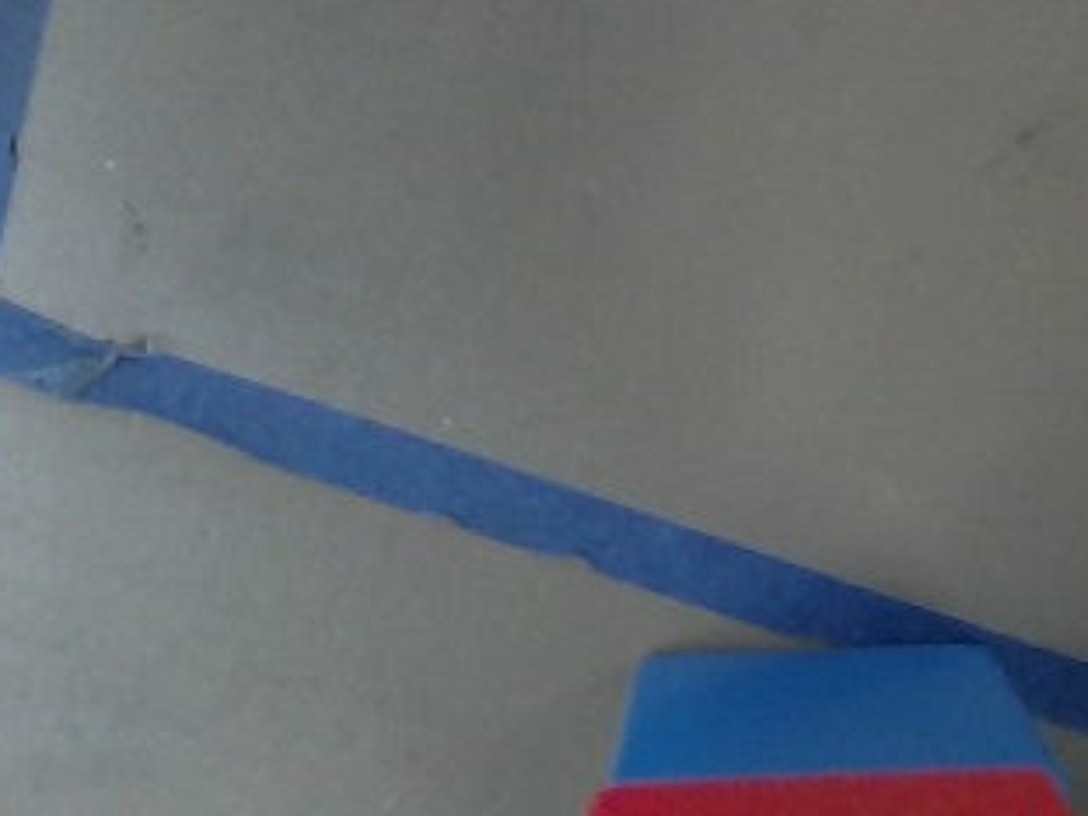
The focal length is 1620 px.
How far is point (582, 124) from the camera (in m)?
0.203
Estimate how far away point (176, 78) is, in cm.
20.1
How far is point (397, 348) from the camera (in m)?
0.209
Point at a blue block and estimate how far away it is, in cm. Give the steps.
Location: (893, 705)
Opposite edges: (627, 714), (1026, 714)
Apparent size = 1026 − 627 = 399 px
Real size ≈ 4.8 cm
Depth = focal length × real size / apparent size = 1620 × 4.8 / 399 = 19.5 cm
